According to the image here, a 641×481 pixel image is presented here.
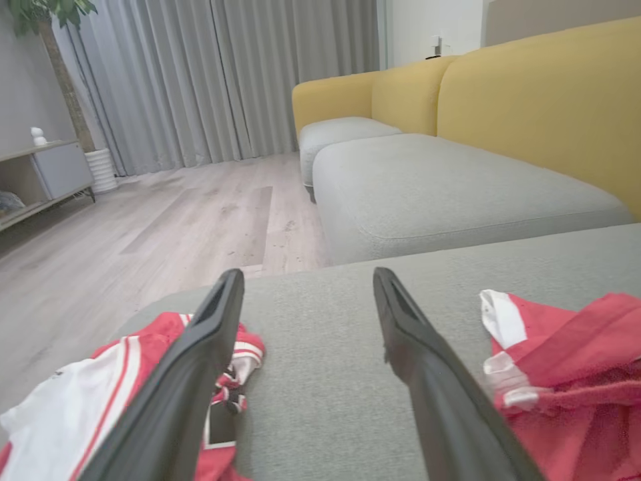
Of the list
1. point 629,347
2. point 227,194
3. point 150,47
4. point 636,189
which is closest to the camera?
point 629,347

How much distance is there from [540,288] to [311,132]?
1990 mm

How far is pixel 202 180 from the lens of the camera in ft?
9.47

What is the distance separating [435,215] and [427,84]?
125.6cm

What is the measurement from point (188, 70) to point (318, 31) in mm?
1362

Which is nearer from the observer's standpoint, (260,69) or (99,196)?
(99,196)

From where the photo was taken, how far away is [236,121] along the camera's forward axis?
353.0cm

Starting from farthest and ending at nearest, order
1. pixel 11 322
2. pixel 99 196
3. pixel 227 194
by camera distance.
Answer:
1. pixel 99 196
2. pixel 227 194
3. pixel 11 322

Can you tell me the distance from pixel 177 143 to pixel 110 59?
979 millimetres

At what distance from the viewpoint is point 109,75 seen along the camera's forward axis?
3.21 metres

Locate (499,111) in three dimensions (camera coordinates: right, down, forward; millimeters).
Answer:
(600, -431, 1118)

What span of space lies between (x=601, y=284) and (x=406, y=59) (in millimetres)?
2847

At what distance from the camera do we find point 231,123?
11.591 ft

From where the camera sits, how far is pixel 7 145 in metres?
2.15

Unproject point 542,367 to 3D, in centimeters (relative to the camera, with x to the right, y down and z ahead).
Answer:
(14.3, 8.2, 20.8)

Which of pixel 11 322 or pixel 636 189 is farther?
pixel 11 322

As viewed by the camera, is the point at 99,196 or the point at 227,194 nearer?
the point at 227,194

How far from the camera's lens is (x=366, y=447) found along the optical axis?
8.33 inches

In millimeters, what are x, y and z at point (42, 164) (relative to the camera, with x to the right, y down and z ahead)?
(-1837, -509, 2054)

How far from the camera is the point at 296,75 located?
3437mm

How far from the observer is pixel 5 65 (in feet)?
7.29

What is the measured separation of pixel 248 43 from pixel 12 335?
322.4 centimetres

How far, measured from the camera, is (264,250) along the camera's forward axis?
4.636 ft
